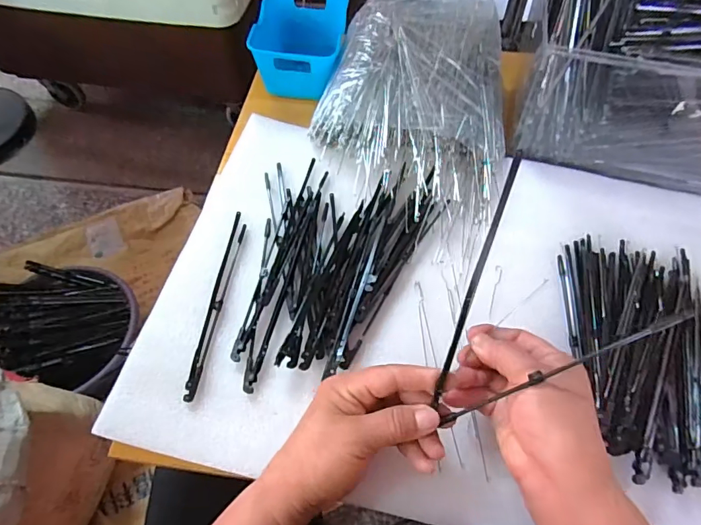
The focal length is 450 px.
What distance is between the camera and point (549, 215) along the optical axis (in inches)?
18.76

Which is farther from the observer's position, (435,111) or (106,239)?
(106,239)

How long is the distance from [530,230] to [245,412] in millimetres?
326

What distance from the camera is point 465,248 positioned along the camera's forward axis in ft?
1.45

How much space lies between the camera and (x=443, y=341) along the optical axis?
0.39 meters

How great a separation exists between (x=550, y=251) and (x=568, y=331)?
87 mm

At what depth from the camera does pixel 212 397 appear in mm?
352

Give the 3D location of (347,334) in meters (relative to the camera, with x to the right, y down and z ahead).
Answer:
(-0.003, 0.061, 0.376)

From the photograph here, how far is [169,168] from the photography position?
116.0cm

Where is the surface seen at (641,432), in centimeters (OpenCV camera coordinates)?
(21.4, 12.6, 33.1)

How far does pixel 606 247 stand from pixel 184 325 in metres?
0.40

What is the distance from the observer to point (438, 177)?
0.45 metres

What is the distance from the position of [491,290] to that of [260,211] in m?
0.24

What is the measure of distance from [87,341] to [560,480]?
821 mm

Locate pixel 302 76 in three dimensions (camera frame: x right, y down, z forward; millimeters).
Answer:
(-56, -214, 532)

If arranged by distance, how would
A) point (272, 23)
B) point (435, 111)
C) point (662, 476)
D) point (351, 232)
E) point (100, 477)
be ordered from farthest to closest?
1. point (100, 477)
2. point (272, 23)
3. point (435, 111)
4. point (351, 232)
5. point (662, 476)

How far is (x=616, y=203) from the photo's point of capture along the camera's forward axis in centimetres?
49.7

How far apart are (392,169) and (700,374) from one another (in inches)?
12.70

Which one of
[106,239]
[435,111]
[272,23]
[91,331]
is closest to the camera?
[435,111]

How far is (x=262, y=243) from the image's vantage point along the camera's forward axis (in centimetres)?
43.4

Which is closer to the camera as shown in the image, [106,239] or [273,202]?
[273,202]

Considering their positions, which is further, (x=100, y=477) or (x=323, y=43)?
(x=100, y=477)

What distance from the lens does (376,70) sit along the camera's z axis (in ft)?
1.65
